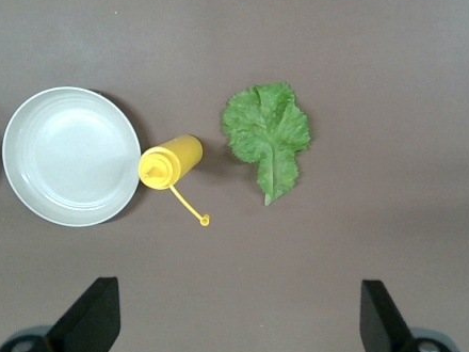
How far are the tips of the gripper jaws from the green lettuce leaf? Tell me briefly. I estimate 41.0 cm.
